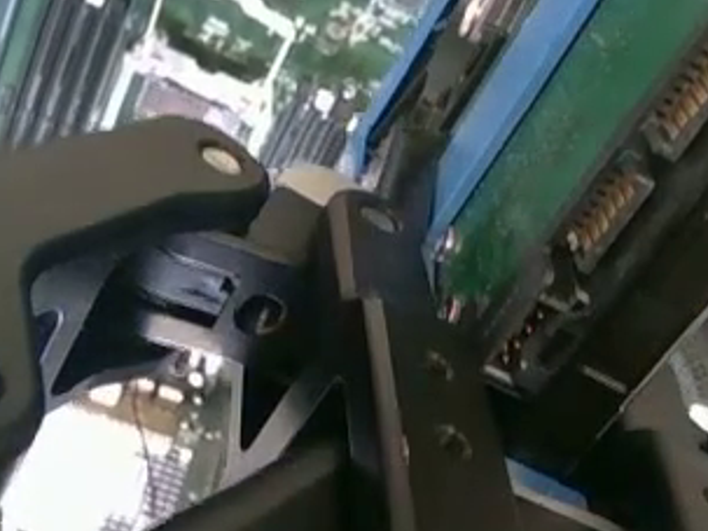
Between the disk at 681,80 and the surface at 477,97, what's the distance? Answer in centimetres. Round it.
Answer: 5
Depth-wise, the disk at 681,80 or the surface at 477,97: which comes first?
Answer: disk at 681,80
In this photo, does the surface at 552,429 lie less than 5.4 centimeters from the point the shot was taken from? Write 1 for yes and 0 for no.
Answer: 0
What's the depth to the surface at 615,302? Answer in centimetres. Round it.
Answer: 10
Please estimate how far the surface at 552,429 lies from the surface at 473,214. Answer in centimetres. Round it.
Answer: 3
Would you say the surface at 531,164 or the surface at 10,389 is farther from the camera?
Answer: surface at 531,164
Which one is farther, camera-wise: the surface at 473,214 or the surface at 407,352?
Answer: surface at 473,214
